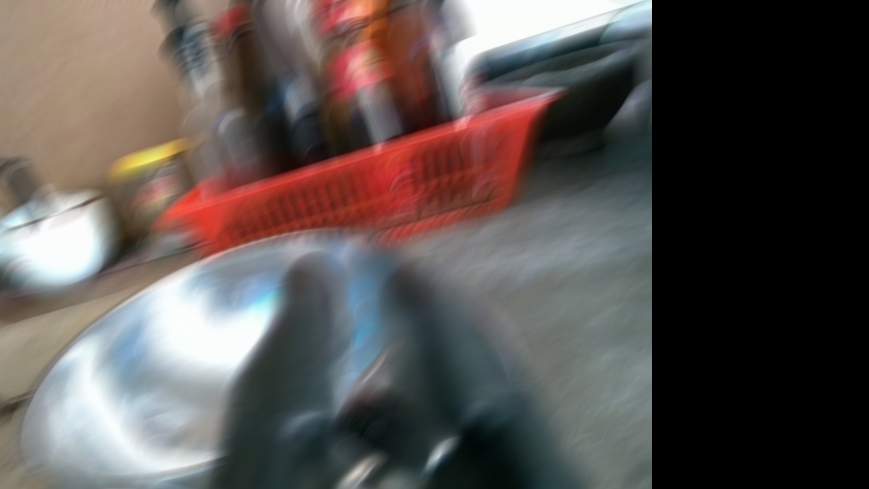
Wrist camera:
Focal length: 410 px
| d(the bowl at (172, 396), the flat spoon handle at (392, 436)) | 14 centimeters |
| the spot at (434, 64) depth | 31 centimeters |
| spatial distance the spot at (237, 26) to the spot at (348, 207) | 20 centimeters |
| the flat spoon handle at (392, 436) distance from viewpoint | 7 centimeters |
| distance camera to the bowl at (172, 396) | 18 centimeters |
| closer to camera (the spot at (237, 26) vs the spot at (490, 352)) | The spot at (490, 352) |
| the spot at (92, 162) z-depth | 53 centimeters |
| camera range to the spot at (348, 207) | 32 centimeters |
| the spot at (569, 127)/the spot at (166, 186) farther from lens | The spot at (166, 186) |
